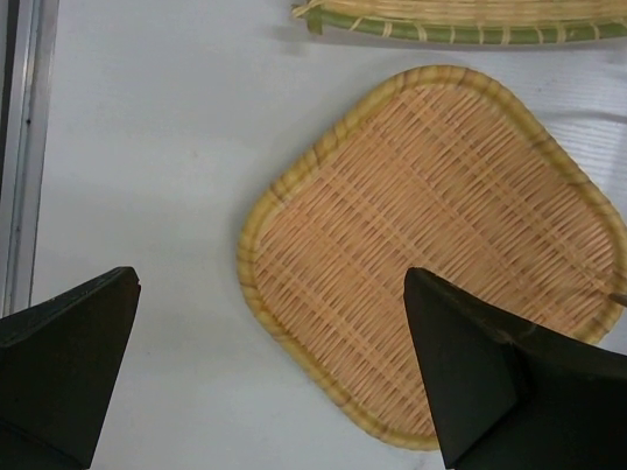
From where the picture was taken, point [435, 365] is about 12.2 cm away.
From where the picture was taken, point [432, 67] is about 25.6 cm away.
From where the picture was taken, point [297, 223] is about 27.7 cm away.
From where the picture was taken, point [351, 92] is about 28.2 cm away.
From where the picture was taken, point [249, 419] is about 31.0 cm away.
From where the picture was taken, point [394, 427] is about 28.6 cm away.
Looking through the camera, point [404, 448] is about 28.4 cm away.
